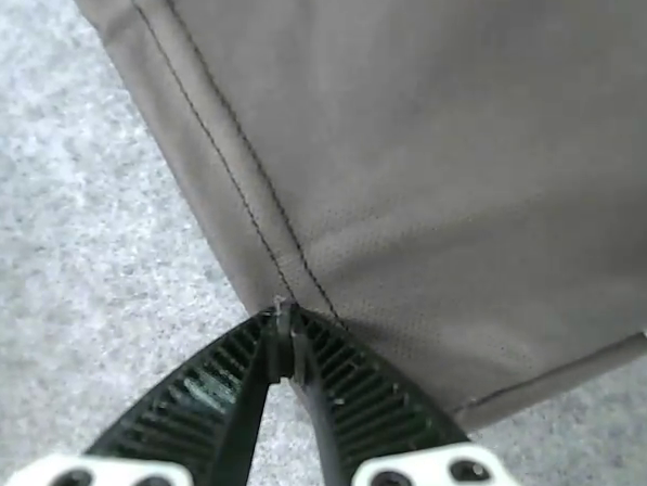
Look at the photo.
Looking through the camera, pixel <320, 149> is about 115 millimeters away.
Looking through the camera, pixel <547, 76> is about 111 millimeters away.
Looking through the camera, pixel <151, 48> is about 111 millimeters away.
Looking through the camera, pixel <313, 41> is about 110 millimeters away.
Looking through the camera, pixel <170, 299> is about 125 millimeters away.
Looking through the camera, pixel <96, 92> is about 115 millimeters away.
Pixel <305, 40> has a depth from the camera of 110 millimeters.
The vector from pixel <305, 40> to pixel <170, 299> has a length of 71 millimeters.
